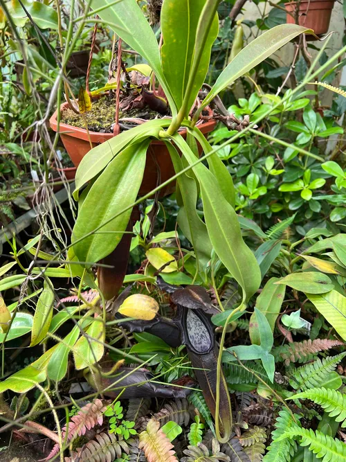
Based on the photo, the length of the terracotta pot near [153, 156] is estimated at 23 centimetres.
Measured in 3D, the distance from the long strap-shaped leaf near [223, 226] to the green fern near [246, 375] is 25 centimetres.
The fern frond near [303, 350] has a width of 3 centimetres.
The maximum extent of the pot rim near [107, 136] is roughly 24 centimetres.
